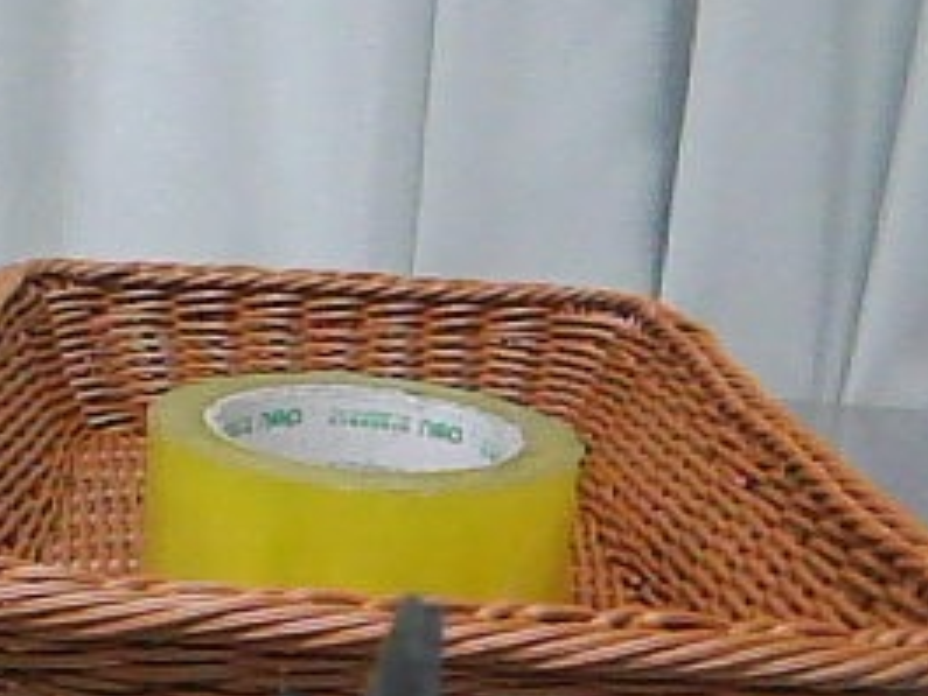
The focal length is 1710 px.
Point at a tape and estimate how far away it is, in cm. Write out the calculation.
Position in the image: (362, 480)
Endpoints: (148, 470), (574, 499)
Size in the image = √((574 - 148)² + (499 - 470)²) = 427 px
Actual size ≈ 10.3 cm
Depth = focal length × actual size / size in the image = 1710 × 10.3 / 427 = 41.2 cm
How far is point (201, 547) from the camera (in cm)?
39.9
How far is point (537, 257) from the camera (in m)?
0.791
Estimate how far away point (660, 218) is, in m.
0.791
